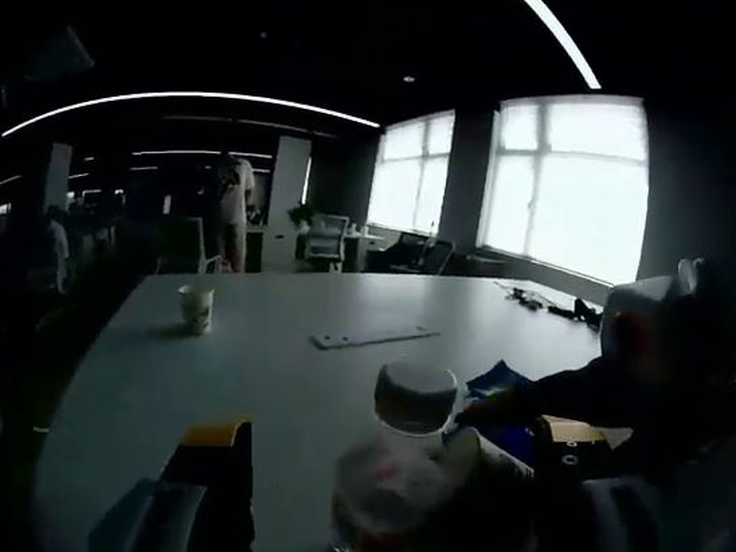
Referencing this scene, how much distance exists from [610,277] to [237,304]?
2.51 metres

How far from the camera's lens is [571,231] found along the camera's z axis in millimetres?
2026

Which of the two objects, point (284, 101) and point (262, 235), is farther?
point (284, 101)

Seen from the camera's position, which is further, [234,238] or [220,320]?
[234,238]

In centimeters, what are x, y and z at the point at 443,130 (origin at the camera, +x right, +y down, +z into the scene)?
(99.6, -200.6, 343.2)

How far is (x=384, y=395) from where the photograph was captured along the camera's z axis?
0.320 feet

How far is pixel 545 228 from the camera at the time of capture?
225.5 cm

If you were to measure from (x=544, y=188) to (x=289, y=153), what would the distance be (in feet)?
15.52

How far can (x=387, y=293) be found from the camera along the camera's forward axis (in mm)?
929

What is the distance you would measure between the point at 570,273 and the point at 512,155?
1398 mm

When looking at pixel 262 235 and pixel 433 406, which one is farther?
pixel 262 235

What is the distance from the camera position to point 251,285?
2.670ft

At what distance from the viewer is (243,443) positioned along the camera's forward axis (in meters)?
0.08

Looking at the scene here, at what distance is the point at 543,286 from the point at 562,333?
1185 mm

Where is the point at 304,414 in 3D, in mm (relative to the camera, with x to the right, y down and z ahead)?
(-79, 164, 307)

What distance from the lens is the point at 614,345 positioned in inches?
4.66

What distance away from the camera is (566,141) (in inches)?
78.88

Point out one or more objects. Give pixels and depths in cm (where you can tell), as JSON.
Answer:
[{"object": "plastic bottle", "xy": [396, 476]}, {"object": "flat pale strip", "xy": [374, 336], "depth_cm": 56.9}]
